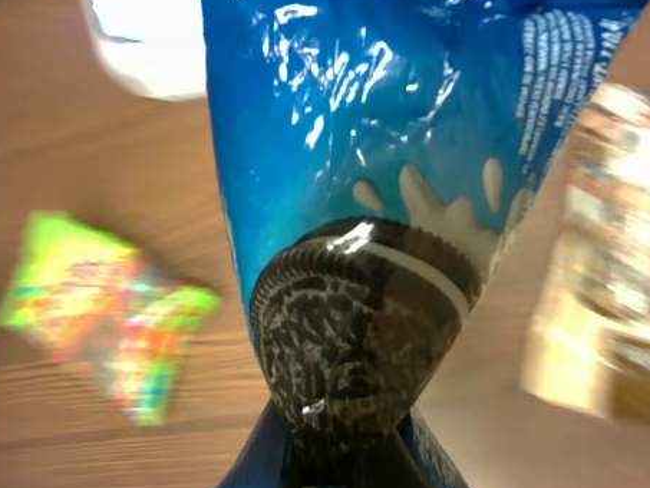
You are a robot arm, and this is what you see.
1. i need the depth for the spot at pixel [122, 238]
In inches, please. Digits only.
17.1
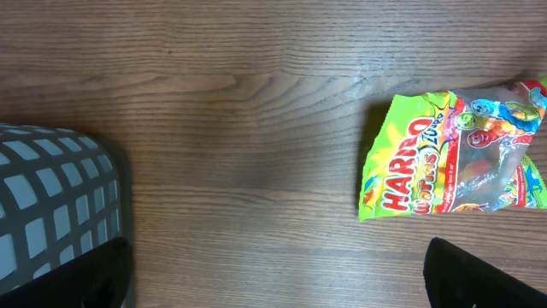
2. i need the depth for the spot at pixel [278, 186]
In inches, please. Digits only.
12.2
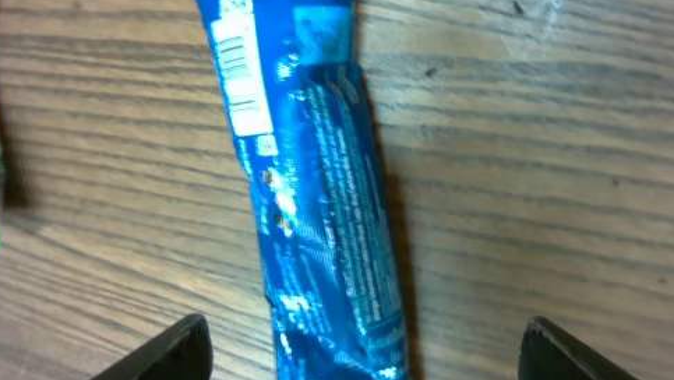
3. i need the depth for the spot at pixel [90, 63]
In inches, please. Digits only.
7.5
